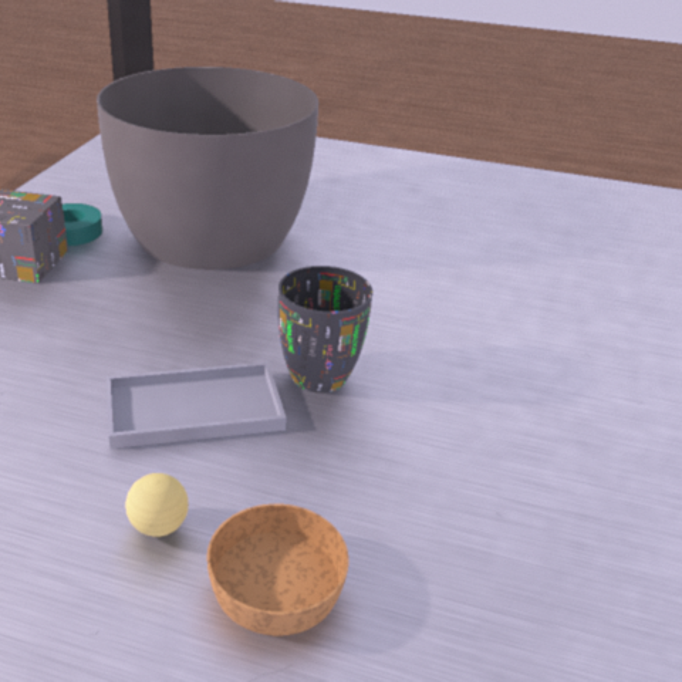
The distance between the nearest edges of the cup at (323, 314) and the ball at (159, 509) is 151 mm.
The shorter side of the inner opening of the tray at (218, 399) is 67 mm.
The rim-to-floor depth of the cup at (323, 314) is 78 mm.
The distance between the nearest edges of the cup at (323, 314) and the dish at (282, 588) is 142 mm.
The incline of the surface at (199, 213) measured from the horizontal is 81 degrees.
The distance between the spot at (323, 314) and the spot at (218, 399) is 112 mm.
